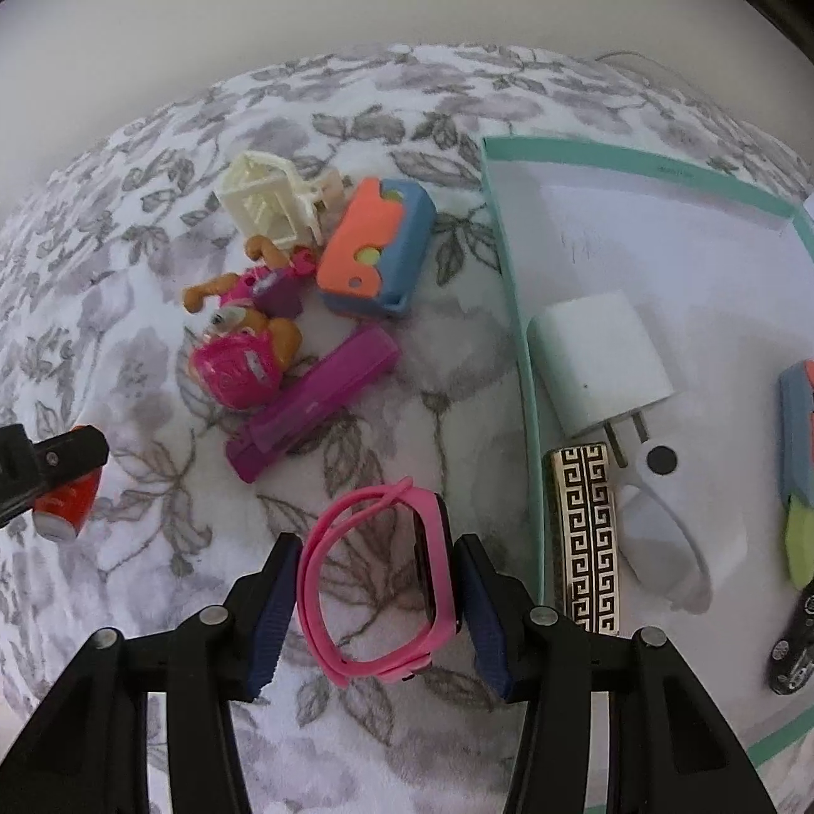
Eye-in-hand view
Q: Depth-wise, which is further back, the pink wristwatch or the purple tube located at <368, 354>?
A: the purple tube
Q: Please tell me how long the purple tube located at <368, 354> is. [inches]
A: 3.2 inches
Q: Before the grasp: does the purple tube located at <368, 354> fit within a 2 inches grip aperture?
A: yep
